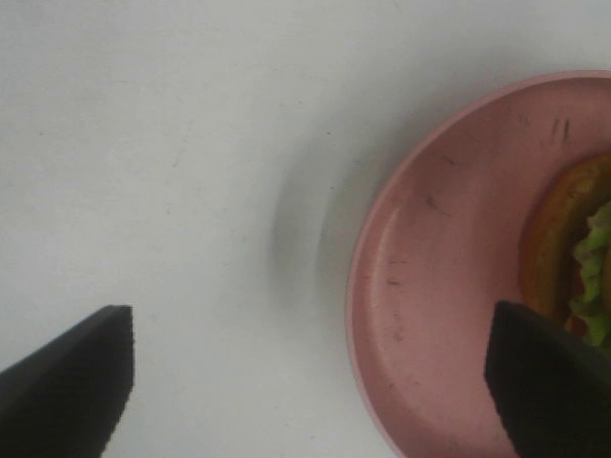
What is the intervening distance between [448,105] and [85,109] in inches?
6.06

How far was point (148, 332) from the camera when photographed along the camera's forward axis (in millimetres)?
222

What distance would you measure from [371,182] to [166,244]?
0.093 m

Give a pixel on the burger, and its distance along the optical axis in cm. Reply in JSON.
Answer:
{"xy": [590, 257], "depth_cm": 21.2}

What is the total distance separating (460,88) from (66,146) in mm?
169

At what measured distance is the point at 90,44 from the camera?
0.679ft

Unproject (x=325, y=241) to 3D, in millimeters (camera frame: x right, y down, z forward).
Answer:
(9, 6, 231)

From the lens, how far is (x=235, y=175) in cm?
22.0

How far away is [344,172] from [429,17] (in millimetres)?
75

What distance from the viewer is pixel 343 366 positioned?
23.7cm

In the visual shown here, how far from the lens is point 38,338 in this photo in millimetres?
220

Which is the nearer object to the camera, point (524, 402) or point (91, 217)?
point (524, 402)

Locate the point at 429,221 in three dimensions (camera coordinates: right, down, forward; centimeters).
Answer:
(5.6, -0.4, 23.2)

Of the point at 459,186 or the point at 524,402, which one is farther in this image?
the point at 459,186

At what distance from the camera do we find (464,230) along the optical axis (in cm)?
23.4

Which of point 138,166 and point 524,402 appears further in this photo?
point 138,166

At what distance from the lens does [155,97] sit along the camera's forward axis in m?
0.213

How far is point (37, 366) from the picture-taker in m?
0.089

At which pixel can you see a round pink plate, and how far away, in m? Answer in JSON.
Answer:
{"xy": [434, 291], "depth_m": 0.236}
